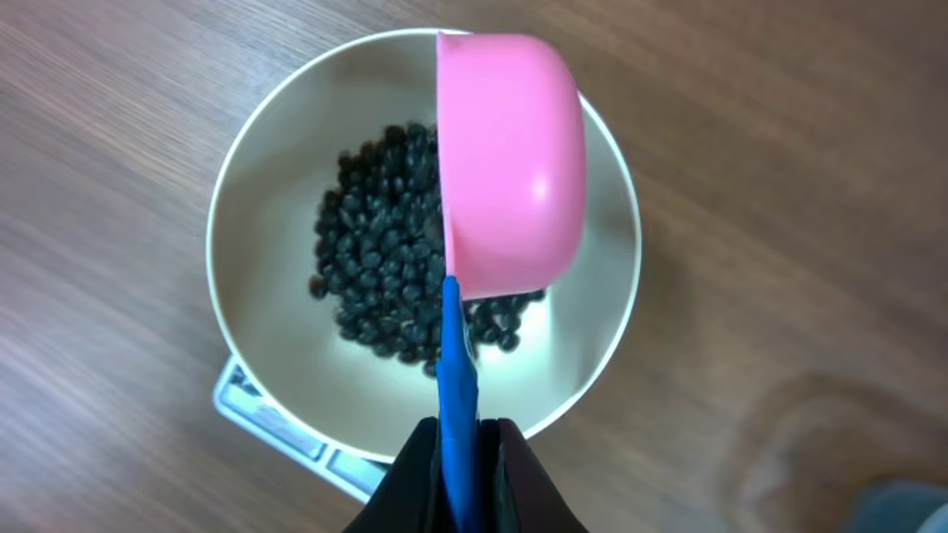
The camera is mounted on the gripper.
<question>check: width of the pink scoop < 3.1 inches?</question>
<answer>yes</answer>
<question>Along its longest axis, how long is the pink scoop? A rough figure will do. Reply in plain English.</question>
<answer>At its longest, the pink scoop measures roughly 3 inches.</answer>
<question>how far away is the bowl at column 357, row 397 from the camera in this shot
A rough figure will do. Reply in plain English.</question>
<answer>From the viewpoint of this photo, the bowl at column 357, row 397 is 8 inches away.</answer>
